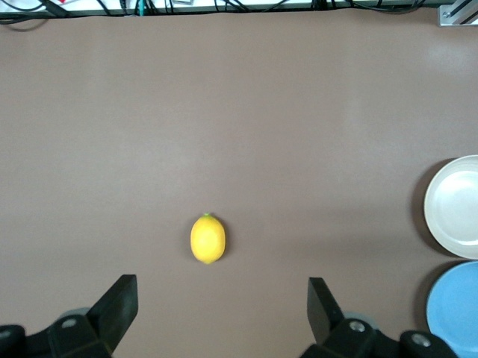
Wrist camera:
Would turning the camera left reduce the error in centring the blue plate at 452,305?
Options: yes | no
no
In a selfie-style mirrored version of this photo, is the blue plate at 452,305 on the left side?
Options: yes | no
yes
